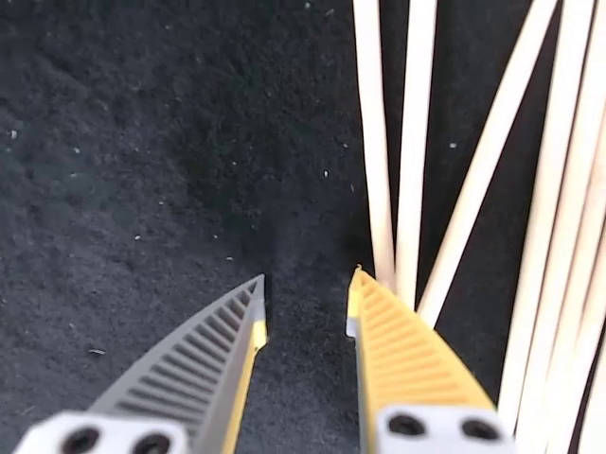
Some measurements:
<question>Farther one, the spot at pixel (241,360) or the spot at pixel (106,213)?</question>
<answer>the spot at pixel (106,213)</answer>
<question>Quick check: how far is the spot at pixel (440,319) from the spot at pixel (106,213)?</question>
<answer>approximately 0.11 m</answer>
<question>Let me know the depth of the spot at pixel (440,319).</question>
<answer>approximately 0.13 m</answer>
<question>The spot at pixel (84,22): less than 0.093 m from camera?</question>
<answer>no</answer>
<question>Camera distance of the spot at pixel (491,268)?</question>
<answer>approximately 0.13 m</answer>
